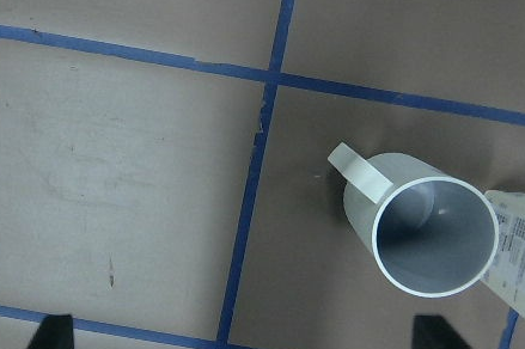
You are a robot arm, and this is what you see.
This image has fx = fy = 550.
Q: Which side would I find the cup seen at (431, 236) on relative to my fingers, left or right?
A: right
Q: How far does the TCP still need to travel forward to reach the level of the cup seen at (431, 236)? Answer in mm. Number only.
A: 275
